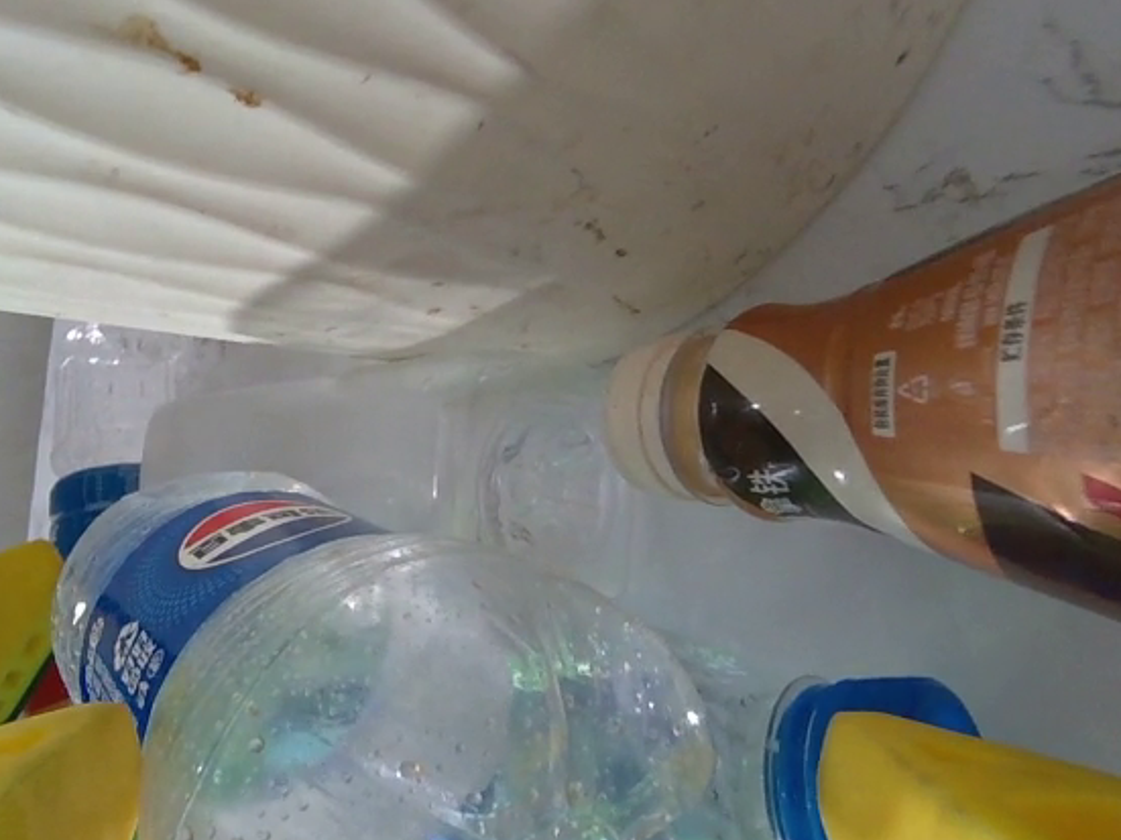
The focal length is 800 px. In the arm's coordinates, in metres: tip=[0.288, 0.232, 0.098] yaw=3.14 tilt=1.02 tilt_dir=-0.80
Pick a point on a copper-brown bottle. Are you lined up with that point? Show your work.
Copper-brown bottle: at (940, 409)
Where the gripper would land if lowered straight down: (482, 750)
Gap right in the picture ≈ 0.041 m
Gap up in the picture ≈ 0.039 m
Picture right, in the arm's axes = (cos(yaw), sin(yaw)) = (cos(3.14), sin(3.14)) = (-1.000, 0.002)
Picture up, in the arm's axes = (-sin(yaw), cos(yaw)) = (-0.002, -1.000)
Move = gap right · picture right + gap up · picture up = 0.041 · (-1.000, 0.002) + 0.039 · (-0.002, -1.000) = (-0.041, -0.039) m
Target = tip + move = (0.288, 0.232) + (-0.041, -0.039) = (0.247, 0.193) m
Distance to move = √((-0.041)² + (-0.039)²) = 0.057 m
Lined up (within 0.02 m)? 0.057 ≥ 0.02, so no
